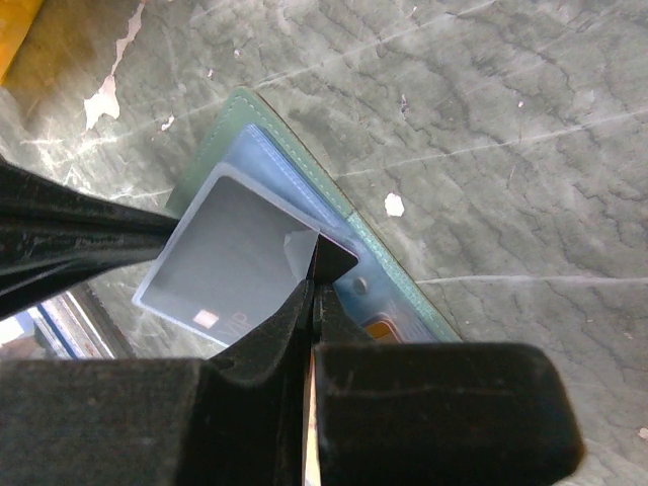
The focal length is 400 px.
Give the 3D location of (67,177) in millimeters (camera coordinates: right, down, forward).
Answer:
(-153, -36, 229)

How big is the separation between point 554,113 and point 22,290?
0.161 meters

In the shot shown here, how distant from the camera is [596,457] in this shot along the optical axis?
123 millimetres

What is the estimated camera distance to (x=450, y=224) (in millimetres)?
120

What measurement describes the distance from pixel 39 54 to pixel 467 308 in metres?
0.233

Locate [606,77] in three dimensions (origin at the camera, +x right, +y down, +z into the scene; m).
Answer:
(0.062, -0.037, 0.089)

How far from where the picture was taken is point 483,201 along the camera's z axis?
4.43 inches

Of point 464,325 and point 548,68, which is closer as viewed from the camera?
point 548,68

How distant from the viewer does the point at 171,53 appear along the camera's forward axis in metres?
0.152

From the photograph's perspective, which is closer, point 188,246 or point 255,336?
point 255,336

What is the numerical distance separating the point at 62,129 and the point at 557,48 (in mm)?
232

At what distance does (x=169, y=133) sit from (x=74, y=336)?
22.9 centimetres

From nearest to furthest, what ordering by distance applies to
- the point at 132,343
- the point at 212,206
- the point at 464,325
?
the point at 464,325 → the point at 212,206 → the point at 132,343

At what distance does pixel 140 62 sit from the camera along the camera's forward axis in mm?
163

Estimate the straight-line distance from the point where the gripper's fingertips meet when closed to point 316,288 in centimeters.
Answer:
1.2

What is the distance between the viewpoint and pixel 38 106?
0.217m

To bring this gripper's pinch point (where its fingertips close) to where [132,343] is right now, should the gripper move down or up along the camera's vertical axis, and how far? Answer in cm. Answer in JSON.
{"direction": "down", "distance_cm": 5.2}

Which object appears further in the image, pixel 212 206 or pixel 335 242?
pixel 212 206

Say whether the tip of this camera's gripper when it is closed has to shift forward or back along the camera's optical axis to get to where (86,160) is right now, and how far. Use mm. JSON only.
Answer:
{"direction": "forward", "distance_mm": 61}

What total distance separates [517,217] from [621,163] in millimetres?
26

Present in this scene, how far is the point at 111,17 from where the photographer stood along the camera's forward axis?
16.2 centimetres

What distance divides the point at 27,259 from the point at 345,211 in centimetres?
9.2

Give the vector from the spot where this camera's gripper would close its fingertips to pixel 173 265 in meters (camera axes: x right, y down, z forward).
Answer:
(-0.067, -0.006, 0.026)

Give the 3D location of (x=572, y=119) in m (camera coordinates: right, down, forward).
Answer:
(0.058, -0.029, 0.095)

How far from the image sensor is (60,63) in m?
0.192

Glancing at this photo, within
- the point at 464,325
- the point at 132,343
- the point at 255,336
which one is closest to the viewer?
the point at 255,336

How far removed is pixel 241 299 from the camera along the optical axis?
0.168 metres
